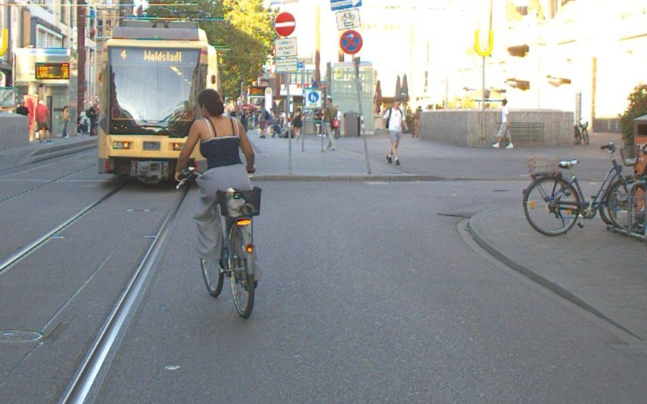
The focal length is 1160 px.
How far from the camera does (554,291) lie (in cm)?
1081

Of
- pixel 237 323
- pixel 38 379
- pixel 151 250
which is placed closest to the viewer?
pixel 38 379

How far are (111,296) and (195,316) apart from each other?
4.36ft

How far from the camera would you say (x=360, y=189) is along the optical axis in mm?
24296

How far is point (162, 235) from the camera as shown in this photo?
50.3 ft

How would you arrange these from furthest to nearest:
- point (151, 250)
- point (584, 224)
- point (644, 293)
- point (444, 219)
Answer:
1. point (444, 219)
2. point (584, 224)
3. point (151, 250)
4. point (644, 293)

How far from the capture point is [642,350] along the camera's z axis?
820 cm

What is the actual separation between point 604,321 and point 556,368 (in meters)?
2.37

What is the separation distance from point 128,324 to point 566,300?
396 centimetres

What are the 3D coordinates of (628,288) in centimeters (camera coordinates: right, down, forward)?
(269, 72, 1037)

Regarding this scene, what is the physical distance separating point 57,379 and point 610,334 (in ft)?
13.4

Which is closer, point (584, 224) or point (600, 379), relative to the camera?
point (600, 379)

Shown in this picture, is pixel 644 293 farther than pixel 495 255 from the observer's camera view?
No

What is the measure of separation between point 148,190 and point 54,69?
32.8 m

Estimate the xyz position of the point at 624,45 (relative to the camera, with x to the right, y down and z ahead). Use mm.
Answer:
(18944, -9396, 72907)

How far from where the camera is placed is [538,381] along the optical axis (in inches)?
281

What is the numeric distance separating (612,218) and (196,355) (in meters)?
9.22

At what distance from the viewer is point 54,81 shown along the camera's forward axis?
55229 millimetres

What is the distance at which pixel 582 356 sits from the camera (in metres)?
7.82

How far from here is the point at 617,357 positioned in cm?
783

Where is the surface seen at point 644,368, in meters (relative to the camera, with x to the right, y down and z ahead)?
(2.03, 1.00, 7.49)

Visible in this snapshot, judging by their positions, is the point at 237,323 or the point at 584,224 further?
the point at 584,224

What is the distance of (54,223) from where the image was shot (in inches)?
655
